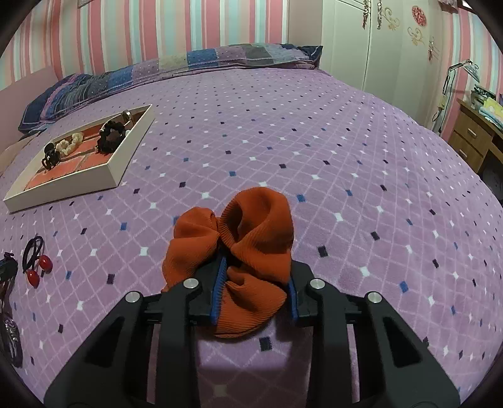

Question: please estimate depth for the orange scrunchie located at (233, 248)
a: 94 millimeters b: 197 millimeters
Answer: a: 94 millimeters

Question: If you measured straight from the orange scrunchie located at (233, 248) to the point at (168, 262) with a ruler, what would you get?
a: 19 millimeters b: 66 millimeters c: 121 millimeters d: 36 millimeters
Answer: d: 36 millimeters

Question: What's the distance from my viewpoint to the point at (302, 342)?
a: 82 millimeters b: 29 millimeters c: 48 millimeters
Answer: a: 82 millimeters

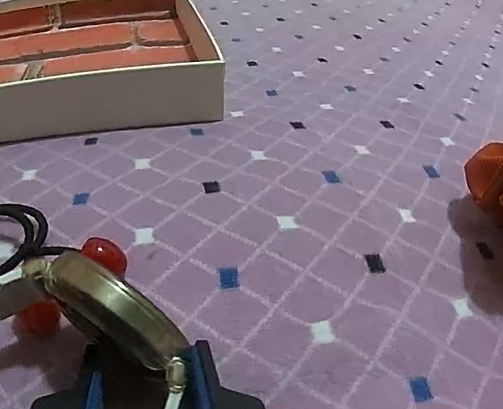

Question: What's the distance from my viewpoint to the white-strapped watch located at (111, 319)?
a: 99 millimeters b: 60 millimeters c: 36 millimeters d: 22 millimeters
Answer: a: 99 millimeters

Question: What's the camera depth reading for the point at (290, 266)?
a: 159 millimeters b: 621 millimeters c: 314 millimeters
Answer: a: 159 millimeters

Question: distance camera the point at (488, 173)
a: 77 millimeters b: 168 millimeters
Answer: b: 168 millimeters

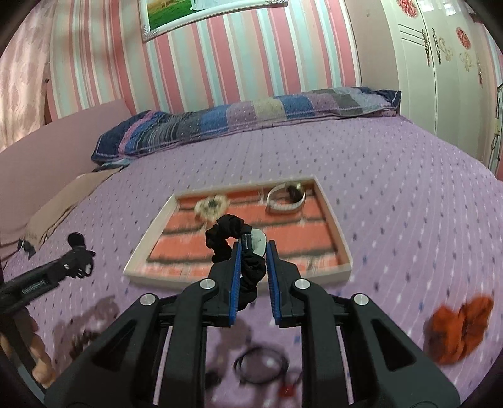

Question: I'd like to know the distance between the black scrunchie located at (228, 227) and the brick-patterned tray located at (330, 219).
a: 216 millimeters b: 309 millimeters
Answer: a: 216 millimeters

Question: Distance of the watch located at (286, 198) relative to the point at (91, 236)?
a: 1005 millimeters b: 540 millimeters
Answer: b: 540 millimeters

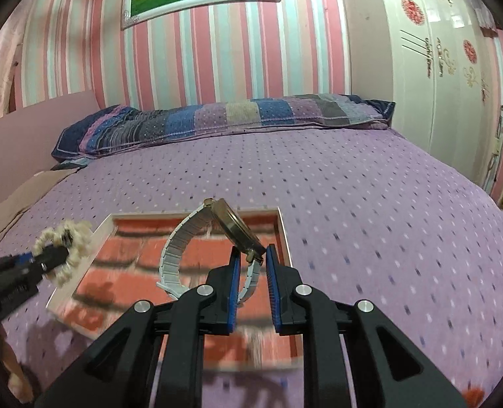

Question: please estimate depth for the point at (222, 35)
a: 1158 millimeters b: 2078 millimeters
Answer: a: 1158 millimeters

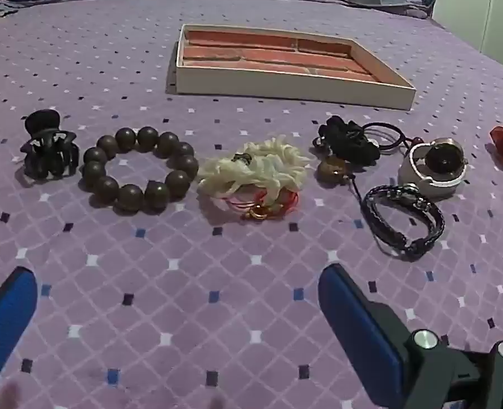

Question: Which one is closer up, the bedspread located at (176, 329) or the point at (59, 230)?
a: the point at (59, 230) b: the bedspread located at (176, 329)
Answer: b: the bedspread located at (176, 329)

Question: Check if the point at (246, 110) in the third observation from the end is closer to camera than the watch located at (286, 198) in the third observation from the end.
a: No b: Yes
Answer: a: No

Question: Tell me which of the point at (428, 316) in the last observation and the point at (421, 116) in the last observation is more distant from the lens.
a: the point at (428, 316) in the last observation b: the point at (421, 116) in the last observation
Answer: b: the point at (421, 116) in the last observation

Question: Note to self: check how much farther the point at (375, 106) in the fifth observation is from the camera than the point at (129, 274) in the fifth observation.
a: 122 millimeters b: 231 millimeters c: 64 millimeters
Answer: b: 231 millimeters

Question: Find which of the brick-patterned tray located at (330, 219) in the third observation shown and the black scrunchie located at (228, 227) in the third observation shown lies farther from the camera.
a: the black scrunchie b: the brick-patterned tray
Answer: b: the brick-patterned tray

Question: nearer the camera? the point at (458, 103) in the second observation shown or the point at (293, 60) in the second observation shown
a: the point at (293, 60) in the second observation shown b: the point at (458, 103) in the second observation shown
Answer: b: the point at (458, 103) in the second observation shown

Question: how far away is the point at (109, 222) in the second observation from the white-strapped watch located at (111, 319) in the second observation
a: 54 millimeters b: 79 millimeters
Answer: b: 79 millimeters

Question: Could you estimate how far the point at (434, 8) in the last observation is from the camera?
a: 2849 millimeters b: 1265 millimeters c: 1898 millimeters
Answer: b: 1265 millimeters

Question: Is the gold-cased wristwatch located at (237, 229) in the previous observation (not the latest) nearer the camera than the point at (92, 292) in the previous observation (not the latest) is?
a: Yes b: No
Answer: a: Yes

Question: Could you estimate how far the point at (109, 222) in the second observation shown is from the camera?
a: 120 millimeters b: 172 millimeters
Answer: b: 172 millimeters

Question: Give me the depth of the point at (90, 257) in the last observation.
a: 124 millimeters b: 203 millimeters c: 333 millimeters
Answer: b: 203 millimeters

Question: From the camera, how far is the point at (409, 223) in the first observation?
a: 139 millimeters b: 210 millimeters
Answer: a: 139 millimeters

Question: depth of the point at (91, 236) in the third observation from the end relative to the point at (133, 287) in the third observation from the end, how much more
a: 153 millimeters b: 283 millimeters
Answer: a: 153 millimeters

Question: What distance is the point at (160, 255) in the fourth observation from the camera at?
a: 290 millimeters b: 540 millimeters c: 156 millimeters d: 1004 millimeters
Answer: a: 290 millimeters

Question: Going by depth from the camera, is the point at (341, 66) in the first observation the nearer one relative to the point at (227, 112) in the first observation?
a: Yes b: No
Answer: b: No

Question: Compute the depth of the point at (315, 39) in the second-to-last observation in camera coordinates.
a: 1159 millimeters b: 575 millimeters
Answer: a: 1159 millimeters

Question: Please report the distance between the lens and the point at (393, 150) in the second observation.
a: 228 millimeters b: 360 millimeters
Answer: a: 228 millimeters

